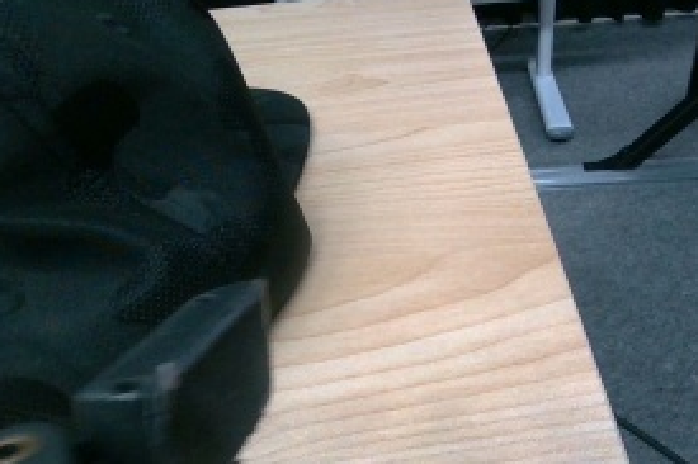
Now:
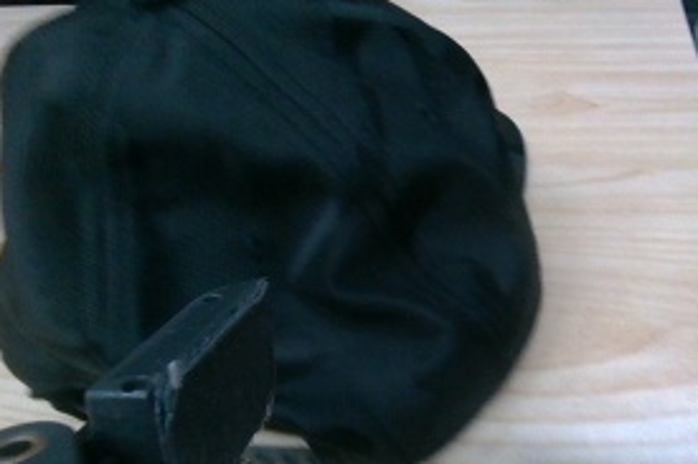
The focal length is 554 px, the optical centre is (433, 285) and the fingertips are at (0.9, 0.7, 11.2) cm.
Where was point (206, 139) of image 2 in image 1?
out of view
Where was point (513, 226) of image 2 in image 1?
[247, 152]
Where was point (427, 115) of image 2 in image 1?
[114, 26]
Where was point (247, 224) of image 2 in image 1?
out of view
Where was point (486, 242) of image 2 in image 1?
[211, 166]
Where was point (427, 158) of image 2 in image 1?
[108, 64]
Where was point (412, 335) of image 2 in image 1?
[112, 266]
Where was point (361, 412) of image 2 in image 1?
[48, 359]
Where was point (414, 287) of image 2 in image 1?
[110, 211]
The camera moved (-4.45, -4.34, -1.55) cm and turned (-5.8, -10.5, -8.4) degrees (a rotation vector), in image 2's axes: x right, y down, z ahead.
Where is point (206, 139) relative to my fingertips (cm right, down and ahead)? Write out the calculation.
In image 1: out of view, so can't triangulate
Depth by eye ≈ 13.7 cm
Right of the camera = (x − centre x) × depth ÷ focal length = (206 − 433) × 13.7 ÷ 554 = -5.6 cm
Down from the camera = (y − centre y) × depth ÷ focal length = (139 − 285) × 13.7 ÷ 554 = -3.6 cm
From the fingertips = (right, down, depth) − fingertips = (-5.6, -3.6, 13.7) − (0.9, 0.7, 11.2) = (-6.5, -4.3, 2.5) cm
Between the fingers? no
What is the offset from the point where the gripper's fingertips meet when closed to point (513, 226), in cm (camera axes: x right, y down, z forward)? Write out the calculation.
In image 1: (247, 152)
Lens distortion: small
With the camera's turn undone = (247, 152) rotated by (5.8, 10.5, 8.4) degrees = (375, 79)
Parallax in y = 79 − 226 = -147 px
Pixels from centre = 79 − 285 = -206 px
Depth = (focal length × move down − pixels from centre × move ahead) ÷ parallax = (554 × (-4.34) − (-206) × (-1.55)) ÷ (-147) = (-2404.36 − 319.3) ÷ (-147) = -2723.66 ÷ (-147) = 18.5 cm
Right of the camera = (x − centre x) × depth ÷ focal length = (513 − 433) × 18.5 ÷ 554 = 2.7 cm
Down from the camera = (y − centre y) × depth ÷ focal length = (226 − 285) × 18.5 ÷ 554 = -2.0 cm
From the fingertips = (right, down, depth) − fingertips = (2.7, -2.0, 18.5) − (0.9, 0.7, 11.2) = (1.8, -2.7, 7.3) cm
Between the fingers? no
